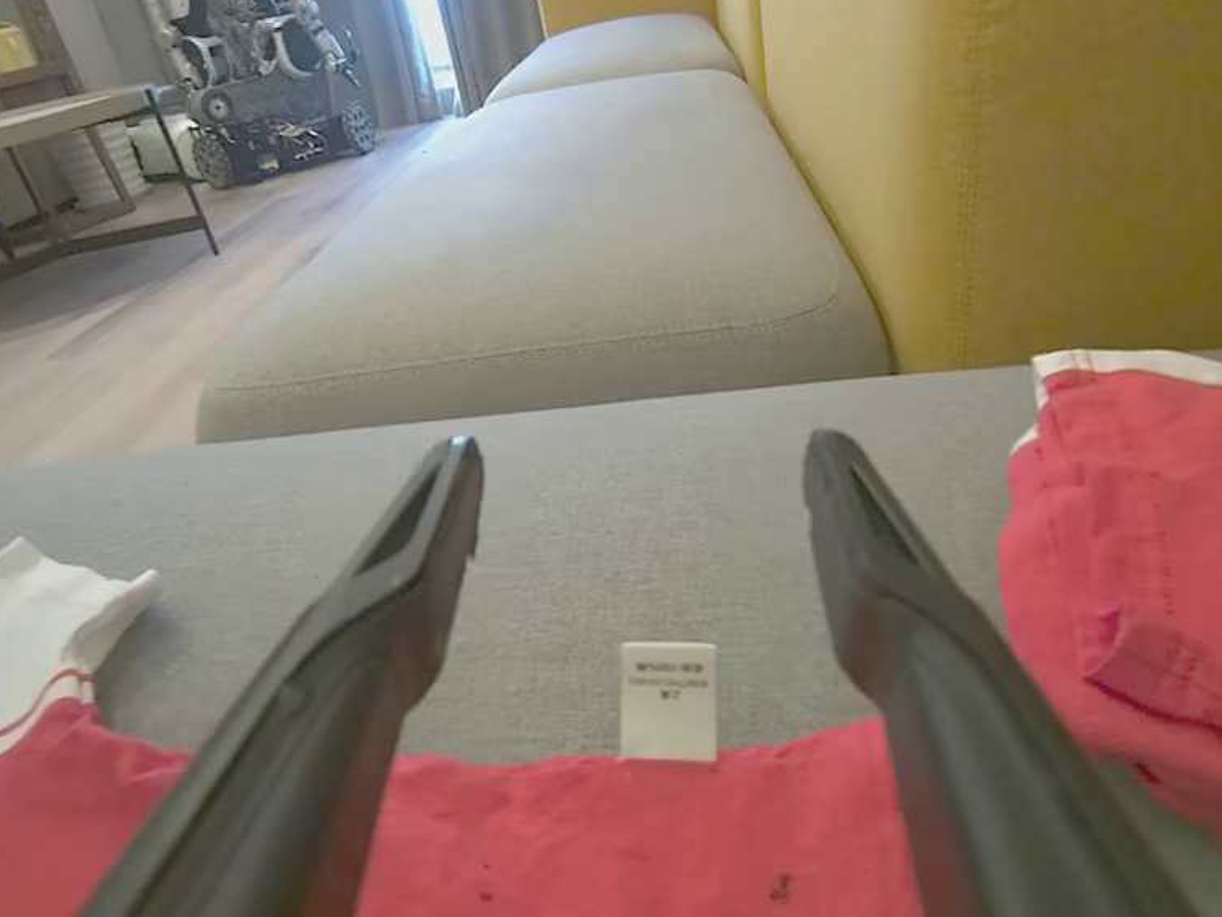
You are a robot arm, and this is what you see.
From this photo, how wide is the label @ x=665, y=699? (in mm) Roughly is fine. Format: JSON
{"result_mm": 28}
Please tell me the depth of the yellow backrest @ x=1135, y=54 as seen from the camera. (in mm) Roughly is fine. Format: JSON
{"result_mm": 428}
